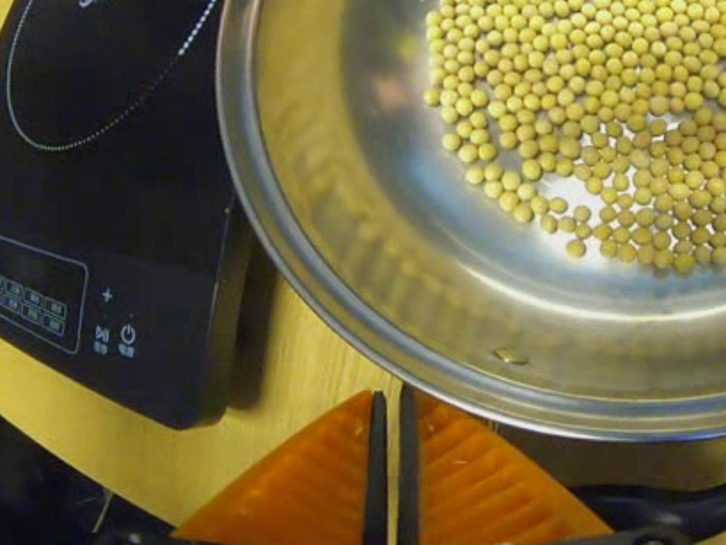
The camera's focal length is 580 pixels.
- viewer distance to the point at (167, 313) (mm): 218
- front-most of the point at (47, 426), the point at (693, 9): point at (693, 9)
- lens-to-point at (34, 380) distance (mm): 330
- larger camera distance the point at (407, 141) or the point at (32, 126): point at (32, 126)
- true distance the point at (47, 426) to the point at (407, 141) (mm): 309
